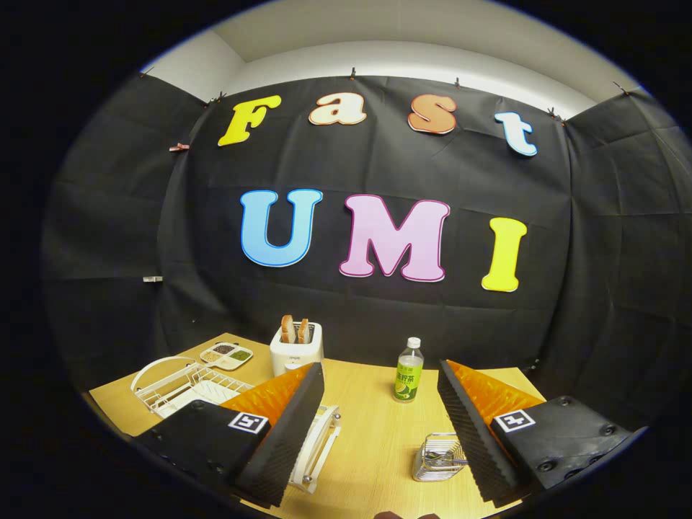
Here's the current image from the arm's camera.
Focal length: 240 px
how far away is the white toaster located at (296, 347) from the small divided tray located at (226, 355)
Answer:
0.323 m
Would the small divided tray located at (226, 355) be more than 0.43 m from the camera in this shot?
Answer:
yes
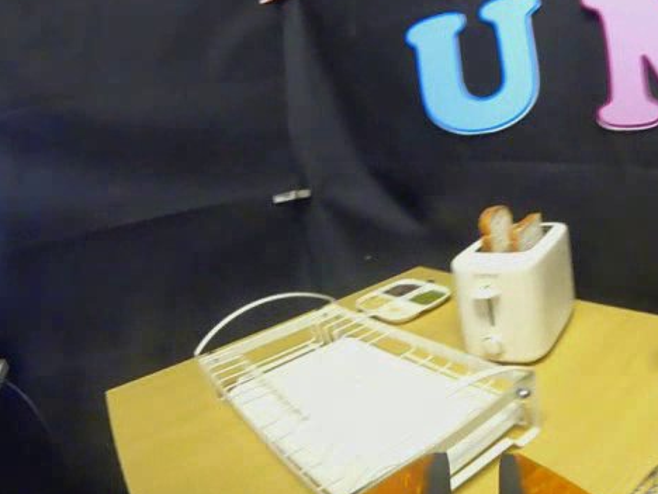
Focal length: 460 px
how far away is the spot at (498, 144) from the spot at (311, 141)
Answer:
0.548 m
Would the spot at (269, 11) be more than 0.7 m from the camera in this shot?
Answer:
yes
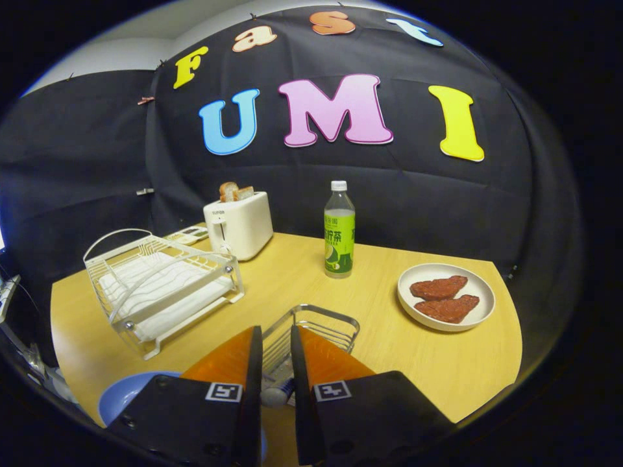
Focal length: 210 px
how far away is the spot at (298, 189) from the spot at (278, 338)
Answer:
0.533 m
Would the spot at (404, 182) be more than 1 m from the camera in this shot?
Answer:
no
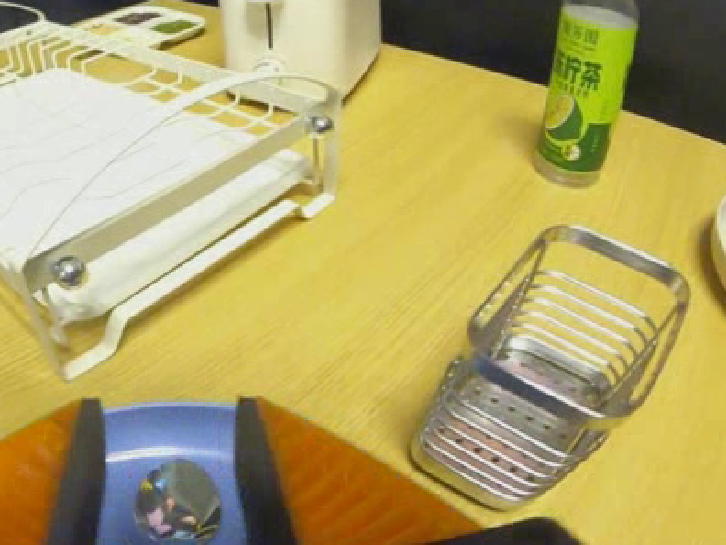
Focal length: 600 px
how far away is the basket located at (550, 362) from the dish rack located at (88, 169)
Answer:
0.362 m
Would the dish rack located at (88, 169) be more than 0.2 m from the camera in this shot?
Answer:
yes
